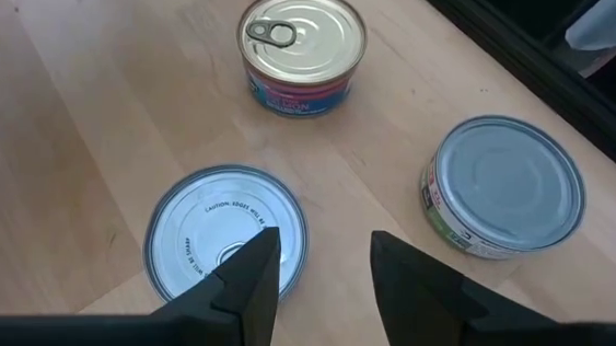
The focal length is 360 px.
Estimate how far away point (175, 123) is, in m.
0.25
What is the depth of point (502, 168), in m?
0.20
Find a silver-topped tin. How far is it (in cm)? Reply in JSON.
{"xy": [230, 202], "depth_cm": 19.2}
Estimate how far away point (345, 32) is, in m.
0.23
